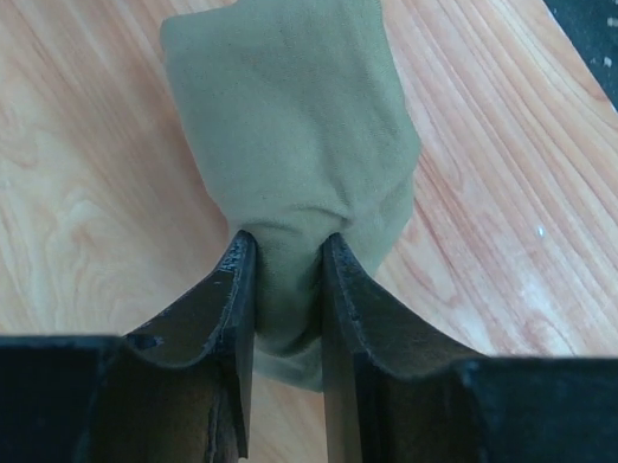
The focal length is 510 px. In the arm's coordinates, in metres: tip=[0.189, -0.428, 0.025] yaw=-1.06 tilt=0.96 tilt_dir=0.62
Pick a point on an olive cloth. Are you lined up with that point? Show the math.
Olive cloth: pixel (300, 132)
Where the gripper would land if lowered vertically: (291, 243)
Gap right in the image ≈ 0.005 m
Gap up in the image ≈ 0.028 m
Image right, in the arm's axes = (cos(yaw), sin(yaw)) = (cos(-1.06), sin(-1.06)) = (0.489, -0.872)
Image up, in the arm's axes = (-sin(yaw), cos(yaw)) = (0.872, 0.489)
Move = gap right × image right + gap up × image up = 0.005 × (0.489, -0.872) + 0.028 × (0.872, 0.489) = (0.027, 0.009) m
Target = tip + move = (0.189, -0.428) + (0.027, 0.009) = (0.216, -0.419) m
Length of the move = √(0.027² + 0.009²) = 0.028 m
Lined up (within 0.02 m)? 0.028 ≥ 0.02, so no
